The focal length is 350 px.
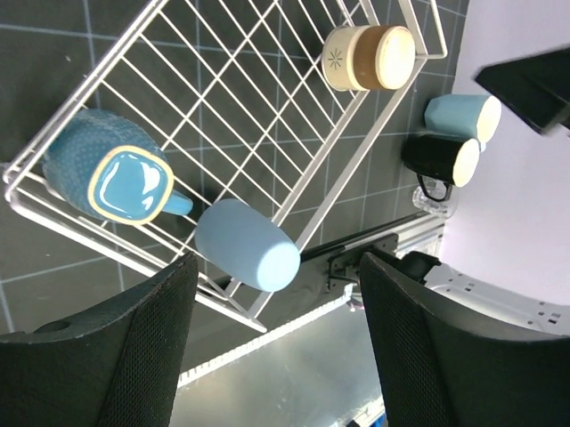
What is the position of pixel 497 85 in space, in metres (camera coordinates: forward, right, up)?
(0.278, 0.170, 0.104)

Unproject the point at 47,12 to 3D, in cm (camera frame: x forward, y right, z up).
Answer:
(28.5, -19.6, 16.7)

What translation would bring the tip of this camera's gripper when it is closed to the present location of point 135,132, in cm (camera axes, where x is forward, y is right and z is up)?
(9.7, -10.3, 7.7)

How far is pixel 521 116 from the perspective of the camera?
0.873ft

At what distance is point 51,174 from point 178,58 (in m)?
0.185

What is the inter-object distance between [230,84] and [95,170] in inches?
9.40

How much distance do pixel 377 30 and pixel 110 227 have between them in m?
0.353

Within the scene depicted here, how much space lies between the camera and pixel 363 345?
2.592 feet

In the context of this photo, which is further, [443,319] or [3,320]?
[3,320]

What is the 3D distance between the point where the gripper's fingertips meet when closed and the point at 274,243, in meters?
0.172

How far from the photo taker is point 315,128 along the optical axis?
50.9cm

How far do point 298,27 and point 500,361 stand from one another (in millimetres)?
466

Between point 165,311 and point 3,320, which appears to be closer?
point 165,311

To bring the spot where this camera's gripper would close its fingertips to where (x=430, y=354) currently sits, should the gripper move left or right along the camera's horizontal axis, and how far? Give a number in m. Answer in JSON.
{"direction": "right", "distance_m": 0.036}

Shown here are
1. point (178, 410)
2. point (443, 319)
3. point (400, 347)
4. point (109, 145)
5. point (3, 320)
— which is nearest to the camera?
point (443, 319)

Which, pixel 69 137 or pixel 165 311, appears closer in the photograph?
pixel 165 311

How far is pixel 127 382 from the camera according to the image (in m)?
0.079

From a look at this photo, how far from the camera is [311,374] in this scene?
689 millimetres

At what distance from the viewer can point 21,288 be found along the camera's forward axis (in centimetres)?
33.2

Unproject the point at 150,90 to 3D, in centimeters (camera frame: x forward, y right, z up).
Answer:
(35.2, -13.7, 12.7)

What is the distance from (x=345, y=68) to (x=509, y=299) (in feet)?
1.208

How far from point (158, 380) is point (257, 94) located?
1.269ft

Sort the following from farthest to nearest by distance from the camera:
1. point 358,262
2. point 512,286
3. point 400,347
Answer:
point 512,286 → point 358,262 → point 400,347

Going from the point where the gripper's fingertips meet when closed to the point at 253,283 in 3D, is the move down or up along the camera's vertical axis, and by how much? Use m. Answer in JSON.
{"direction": "down", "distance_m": 0.045}

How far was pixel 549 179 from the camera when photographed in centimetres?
67.4

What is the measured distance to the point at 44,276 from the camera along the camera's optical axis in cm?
34.2

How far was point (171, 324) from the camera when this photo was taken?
11.0 centimetres
